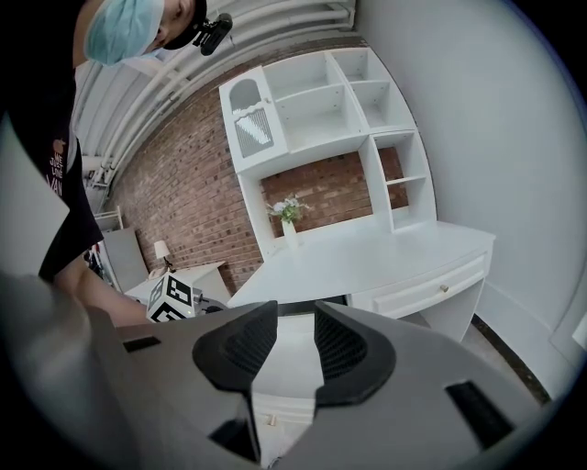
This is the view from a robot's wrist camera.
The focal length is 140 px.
Is the surface at column 193, row 272 at a shallower depth than the surface at column 260, row 194? (Y/N)
N
How far from the camera would you say the surface at column 379, row 296 is?
34.0 centimetres
If you measured from the camera, would the surface at column 298, row 226 or the surface at column 410, row 229 be closer?
the surface at column 410, row 229
How distant is the surface at column 410, row 229 from the surface at column 181, row 208?
185.5 centimetres
Depth of the surface at column 181, row 208 from the viewer?
117.1 centimetres
Work out how far the surface at column 210, row 184 is from the camera's viewpoint.
106.5 centimetres
